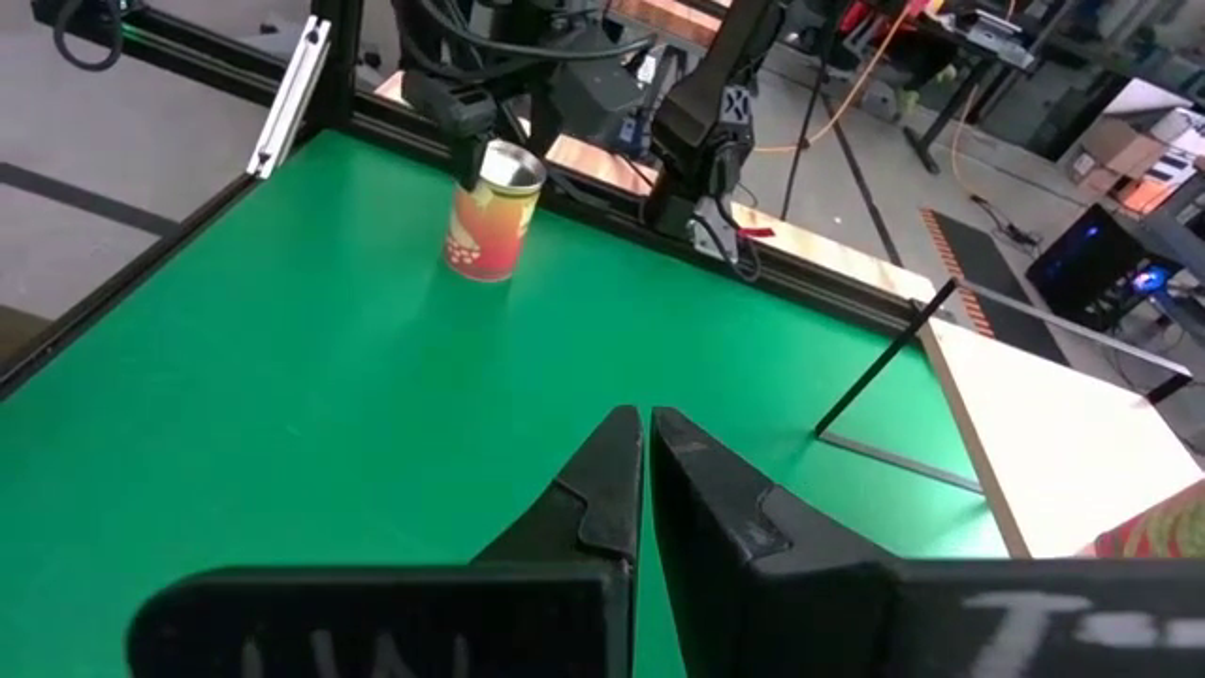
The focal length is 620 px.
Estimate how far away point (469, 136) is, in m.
0.390
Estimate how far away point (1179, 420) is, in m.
2.611
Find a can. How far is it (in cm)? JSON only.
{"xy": [492, 209], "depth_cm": 47.3}
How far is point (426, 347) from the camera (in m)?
0.449
